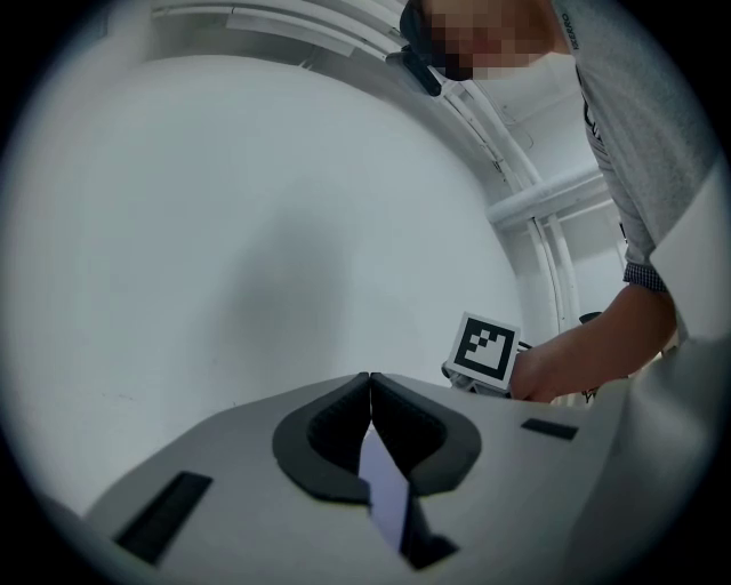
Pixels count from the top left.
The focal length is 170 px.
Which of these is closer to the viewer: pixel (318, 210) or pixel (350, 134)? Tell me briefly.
Pixel (318, 210) is closer.

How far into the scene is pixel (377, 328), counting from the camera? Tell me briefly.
Somewhere near 43.3 centimetres.

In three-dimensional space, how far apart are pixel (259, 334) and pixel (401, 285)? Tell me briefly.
Somewhere around 39.0 centimetres.

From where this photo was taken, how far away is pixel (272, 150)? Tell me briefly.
It's about 37.4 centimetres away.

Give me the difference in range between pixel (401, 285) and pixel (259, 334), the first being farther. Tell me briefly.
22.3 centimetres more distance.

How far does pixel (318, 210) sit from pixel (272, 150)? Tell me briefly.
My estimate is 24.2 centimetres.

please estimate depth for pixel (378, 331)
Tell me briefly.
Roughly 43.3 centimetres from the viewpoint.

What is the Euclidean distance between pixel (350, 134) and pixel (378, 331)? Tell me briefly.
About 76.5 centimetres.

